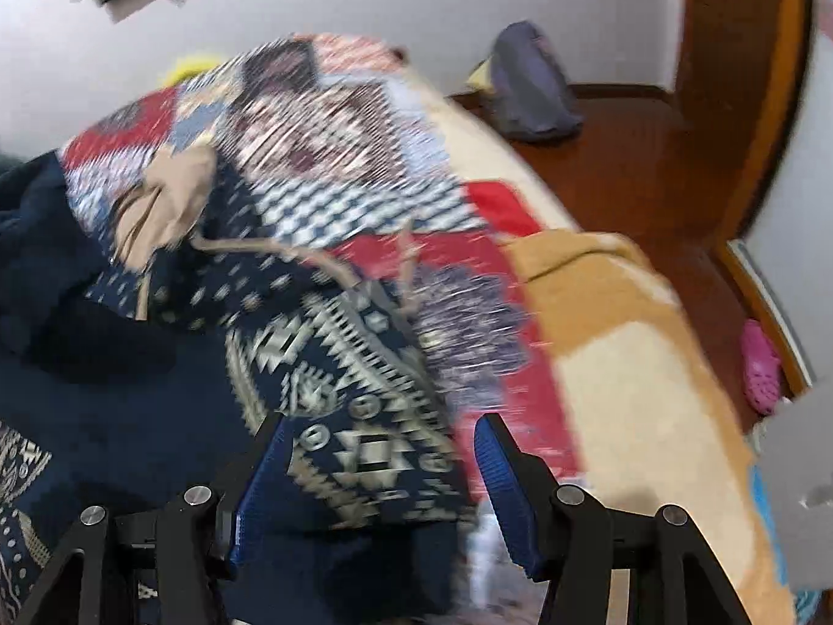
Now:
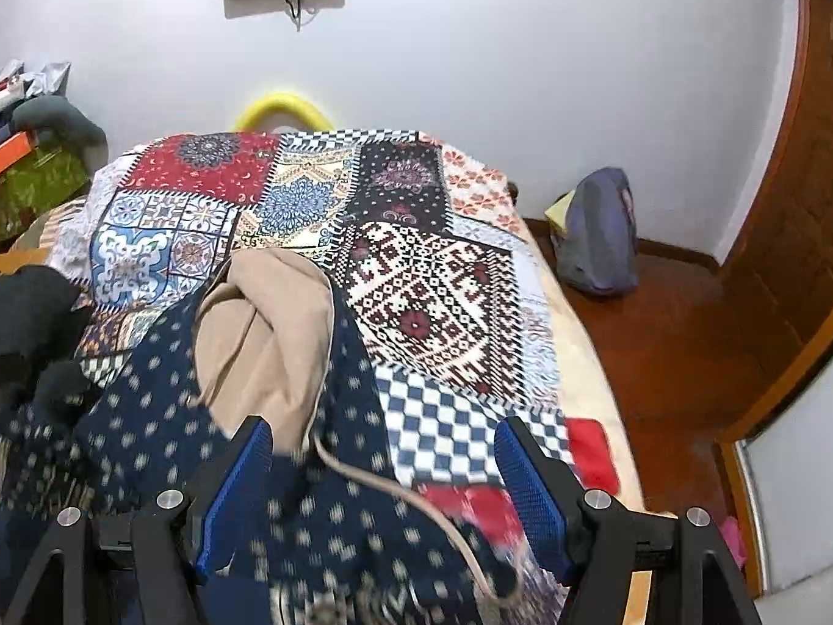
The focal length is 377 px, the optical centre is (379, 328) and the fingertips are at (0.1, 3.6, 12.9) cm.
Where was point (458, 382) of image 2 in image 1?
[342, 183]
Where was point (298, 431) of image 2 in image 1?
[180, 236]
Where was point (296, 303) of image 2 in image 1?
[181, 166]
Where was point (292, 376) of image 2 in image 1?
[176, 206]
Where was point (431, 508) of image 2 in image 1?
[299, 256]
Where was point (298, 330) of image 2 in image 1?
[181, 179]
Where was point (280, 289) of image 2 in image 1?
[171, 165]
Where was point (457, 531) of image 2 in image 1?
[334, 267]
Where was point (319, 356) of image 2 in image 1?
[200, 189]
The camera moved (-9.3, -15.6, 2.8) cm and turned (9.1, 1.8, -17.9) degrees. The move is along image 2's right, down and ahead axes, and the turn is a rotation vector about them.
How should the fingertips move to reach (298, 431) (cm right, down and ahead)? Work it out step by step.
Match in image 1: (180, 236)
Lens distortion: too large to triangulate
Depth ≈ 25.5 cm
Right of the camera ≈ -5.7 cm
Down from the camera ≈ 7.2 cm
From the fingertips = (right, down, depth) - fingertips = (-5.7, 7.2, 25.5) - (0.1, 3.6, 12.9) = (-5.8, 3.6, 12.6) cm
Would closing now pinch that exact spot? no
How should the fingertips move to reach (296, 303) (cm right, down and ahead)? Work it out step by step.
Match in image 1: (181, 166)
Lens distortion: too large to triangulate
Depth ≈ 33.1 cm
Right of the camera ≈ -7.4 cm
Down from the camera ≈ -2.3 cm
From the fingertips = (right, down, depth) - fingertips = (-7.4, -2.3, 33.1) - (0.1, 3.6, 12.9) = (-7.5, -5.9, 20.2) cm
Would closing now pinch that exact spot? no
